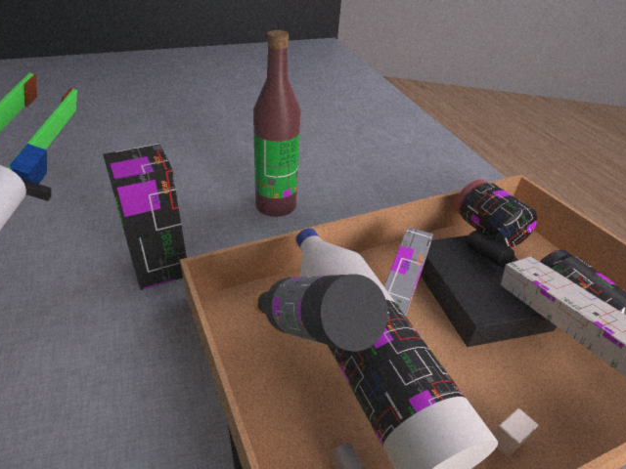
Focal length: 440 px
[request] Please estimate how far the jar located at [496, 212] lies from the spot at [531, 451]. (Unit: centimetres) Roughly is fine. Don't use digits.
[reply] Thirty-one centimetres.
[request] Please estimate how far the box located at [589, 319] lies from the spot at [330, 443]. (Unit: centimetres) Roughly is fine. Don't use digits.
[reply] Thirty-two centimetres.
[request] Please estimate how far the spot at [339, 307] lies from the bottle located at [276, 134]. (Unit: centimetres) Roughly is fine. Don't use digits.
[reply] Forty-one centimetres.
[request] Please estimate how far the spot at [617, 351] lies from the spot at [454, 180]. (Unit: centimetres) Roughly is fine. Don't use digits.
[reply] Forty-nine centimetres.
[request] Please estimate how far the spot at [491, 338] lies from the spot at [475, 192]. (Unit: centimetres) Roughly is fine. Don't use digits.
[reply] Twenty-two centimetres.
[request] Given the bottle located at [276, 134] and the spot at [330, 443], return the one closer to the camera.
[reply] The spot at [330, 443].
